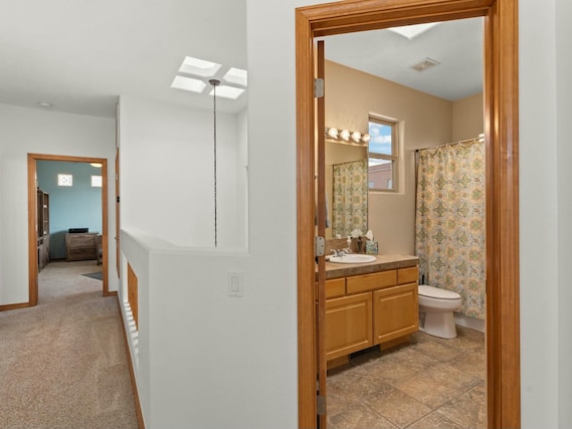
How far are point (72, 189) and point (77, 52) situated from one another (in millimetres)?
6728

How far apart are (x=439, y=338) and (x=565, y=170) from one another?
2375mm

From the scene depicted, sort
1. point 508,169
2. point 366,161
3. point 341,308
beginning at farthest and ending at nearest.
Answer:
point 366,161
point 341,308
point 508,169

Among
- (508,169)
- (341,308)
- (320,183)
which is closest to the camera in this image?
(508,169)

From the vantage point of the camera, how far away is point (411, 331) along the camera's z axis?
2839mm

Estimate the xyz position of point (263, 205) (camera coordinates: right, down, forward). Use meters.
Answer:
(-0.10, -0.04, 1.38)

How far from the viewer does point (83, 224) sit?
8.39 meters

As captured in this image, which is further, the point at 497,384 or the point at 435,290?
the point at 435,290

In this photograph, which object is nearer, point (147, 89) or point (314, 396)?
point (314, 396)

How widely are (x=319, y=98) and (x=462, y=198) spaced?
2.64 meters

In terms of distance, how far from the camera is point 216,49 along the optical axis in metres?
2.74

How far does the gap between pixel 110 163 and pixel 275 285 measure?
4.25 m

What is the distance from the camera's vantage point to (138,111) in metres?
3.77

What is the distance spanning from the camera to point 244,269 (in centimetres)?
140

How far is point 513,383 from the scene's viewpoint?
4.02 feet

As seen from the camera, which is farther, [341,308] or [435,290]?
[435,290]

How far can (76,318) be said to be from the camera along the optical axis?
3643 mm

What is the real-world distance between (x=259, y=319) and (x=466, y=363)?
2.09 meters

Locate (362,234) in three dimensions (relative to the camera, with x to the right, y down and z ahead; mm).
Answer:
(778, 205, 3258)

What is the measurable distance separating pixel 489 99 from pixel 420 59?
6.59ft

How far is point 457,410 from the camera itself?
1.97m

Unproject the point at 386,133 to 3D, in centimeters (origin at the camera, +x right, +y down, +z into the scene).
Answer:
(112, -90, 355)

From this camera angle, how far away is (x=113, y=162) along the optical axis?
464cm
